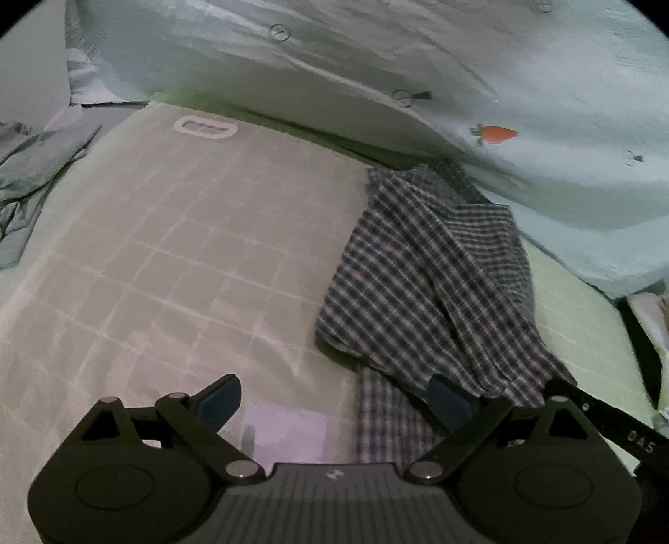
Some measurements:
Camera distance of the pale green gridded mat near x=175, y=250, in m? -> 0.247 meters
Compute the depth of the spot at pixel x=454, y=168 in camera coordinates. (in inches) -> 16.4 inches
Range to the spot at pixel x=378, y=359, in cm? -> 23.4 centimeters
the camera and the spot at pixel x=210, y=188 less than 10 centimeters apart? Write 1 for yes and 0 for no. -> 0
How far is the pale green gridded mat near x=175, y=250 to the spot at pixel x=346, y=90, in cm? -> 30.4 centimeters
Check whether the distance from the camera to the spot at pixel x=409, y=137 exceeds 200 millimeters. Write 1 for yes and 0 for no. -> 1
